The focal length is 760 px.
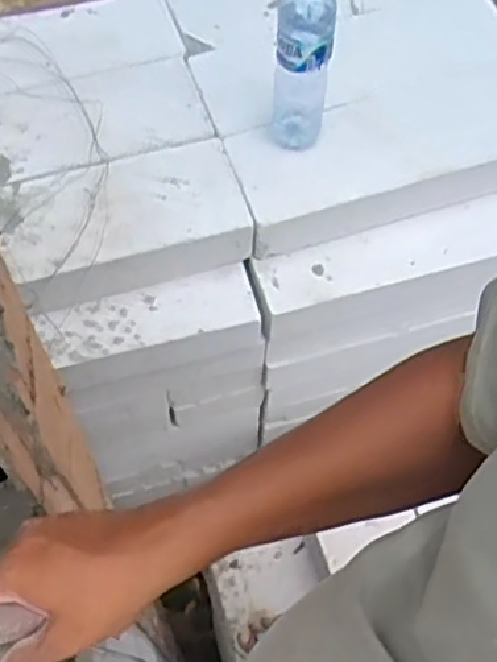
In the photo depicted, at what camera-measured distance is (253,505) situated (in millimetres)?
453

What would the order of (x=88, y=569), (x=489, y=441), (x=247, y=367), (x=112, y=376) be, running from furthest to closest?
1. (x=247, y=367)
2. (x=112, y=376)
3. (x=88, y=569)
4. (x=489, y=441)

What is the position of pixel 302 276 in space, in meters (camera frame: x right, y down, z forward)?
(0.093, -0.091, 1.334)

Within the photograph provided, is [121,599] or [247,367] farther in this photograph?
[247,367]

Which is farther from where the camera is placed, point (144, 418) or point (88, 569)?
point (144, 418)

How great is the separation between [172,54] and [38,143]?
30.3 cm

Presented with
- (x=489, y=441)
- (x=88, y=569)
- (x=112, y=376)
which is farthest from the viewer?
(x=112, y=376)

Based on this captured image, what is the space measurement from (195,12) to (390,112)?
402 mm

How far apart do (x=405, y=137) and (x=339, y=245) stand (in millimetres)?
224

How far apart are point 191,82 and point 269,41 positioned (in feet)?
0.51

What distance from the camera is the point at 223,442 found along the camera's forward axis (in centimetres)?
172.9

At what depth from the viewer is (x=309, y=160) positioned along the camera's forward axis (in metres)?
1.35

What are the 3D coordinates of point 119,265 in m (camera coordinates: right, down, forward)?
(-0.211, -0.103, 1.249)

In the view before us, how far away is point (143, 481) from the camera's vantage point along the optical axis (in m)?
1.81

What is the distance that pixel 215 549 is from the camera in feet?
1.49

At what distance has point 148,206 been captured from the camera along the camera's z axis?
1266 mm

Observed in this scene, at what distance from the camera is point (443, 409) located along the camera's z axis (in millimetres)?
450

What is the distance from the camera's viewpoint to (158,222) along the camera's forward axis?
1.25 m

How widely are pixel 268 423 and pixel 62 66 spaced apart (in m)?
0.82

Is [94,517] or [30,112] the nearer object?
[94,517]

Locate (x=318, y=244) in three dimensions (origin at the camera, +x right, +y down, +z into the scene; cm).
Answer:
(12.0, -14.6, 134.7)

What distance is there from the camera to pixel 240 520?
45.3 centimetres

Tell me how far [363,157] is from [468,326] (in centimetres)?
42.0
